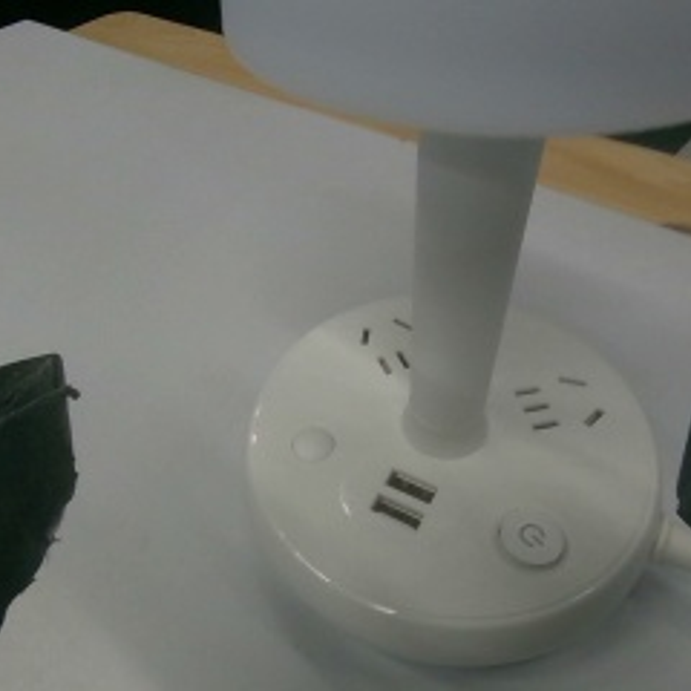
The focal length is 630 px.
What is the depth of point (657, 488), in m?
0.165
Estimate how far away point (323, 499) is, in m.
0.169
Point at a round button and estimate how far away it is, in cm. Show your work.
Location: (528, 531)
Edges: (499, 538), (565, 538)
Size in pixels = 565 − 499 = 66 px
Actual size ≈ 1.6 cm
Distance from the camera = focal length × actual size ÷ size in pixels = 630 × 1.6 ÷ 66 = 15.3 cm
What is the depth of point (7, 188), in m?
0.348
